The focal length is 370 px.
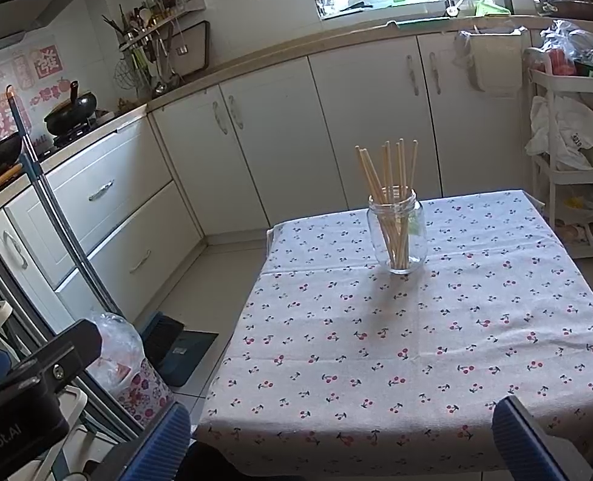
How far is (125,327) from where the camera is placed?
2.754ft

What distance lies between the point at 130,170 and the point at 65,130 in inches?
15.86

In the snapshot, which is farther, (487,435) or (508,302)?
(508,302)

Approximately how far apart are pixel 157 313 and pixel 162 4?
1.576 m

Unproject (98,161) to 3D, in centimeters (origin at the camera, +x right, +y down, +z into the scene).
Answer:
(-74.9, -32.1, 125.5)

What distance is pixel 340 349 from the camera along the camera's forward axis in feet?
1.498

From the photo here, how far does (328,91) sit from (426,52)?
365 mm

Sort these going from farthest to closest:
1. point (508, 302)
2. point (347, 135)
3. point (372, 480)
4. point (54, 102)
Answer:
point (54, 102)
point (347, 135)
point (372, 480)
point (508, 302)

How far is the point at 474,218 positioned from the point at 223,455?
57.4cm

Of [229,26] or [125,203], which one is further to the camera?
[229,26]

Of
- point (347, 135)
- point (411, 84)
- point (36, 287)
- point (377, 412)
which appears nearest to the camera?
point (377, 412)

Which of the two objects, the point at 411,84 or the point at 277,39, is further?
the point at 277,39

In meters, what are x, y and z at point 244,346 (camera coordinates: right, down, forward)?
(-0.075, 0.147, 0.511)

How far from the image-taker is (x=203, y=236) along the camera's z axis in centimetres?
182.1

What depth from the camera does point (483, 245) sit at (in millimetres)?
551

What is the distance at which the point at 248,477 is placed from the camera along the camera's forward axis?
1.437ft

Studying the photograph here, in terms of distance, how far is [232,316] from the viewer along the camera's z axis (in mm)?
1328

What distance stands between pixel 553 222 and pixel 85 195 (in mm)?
1573

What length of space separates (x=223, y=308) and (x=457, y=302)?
1.061 metres

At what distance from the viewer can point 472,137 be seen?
1151 millimetres

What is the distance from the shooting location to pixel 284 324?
1.733 feet

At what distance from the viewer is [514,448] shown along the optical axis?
0.268 ft

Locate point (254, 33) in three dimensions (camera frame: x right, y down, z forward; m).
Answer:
(-0.242, -1.062, 1.694)
